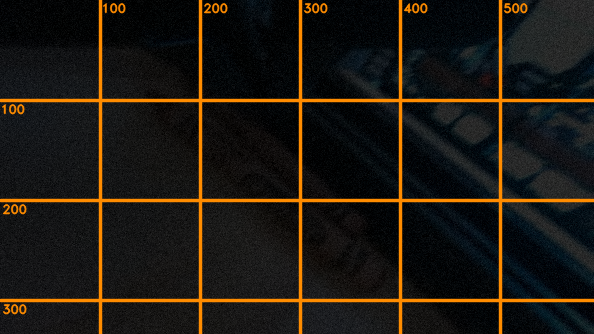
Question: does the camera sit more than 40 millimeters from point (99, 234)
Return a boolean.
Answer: True

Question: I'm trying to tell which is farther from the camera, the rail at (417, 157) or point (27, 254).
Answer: rail at (417, 157)

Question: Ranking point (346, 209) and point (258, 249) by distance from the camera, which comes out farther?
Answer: point (346, 209)

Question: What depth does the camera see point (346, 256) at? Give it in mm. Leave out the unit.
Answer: 95

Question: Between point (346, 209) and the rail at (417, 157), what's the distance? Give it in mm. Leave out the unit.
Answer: 43

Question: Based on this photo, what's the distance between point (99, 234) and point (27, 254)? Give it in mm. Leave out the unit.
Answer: 12

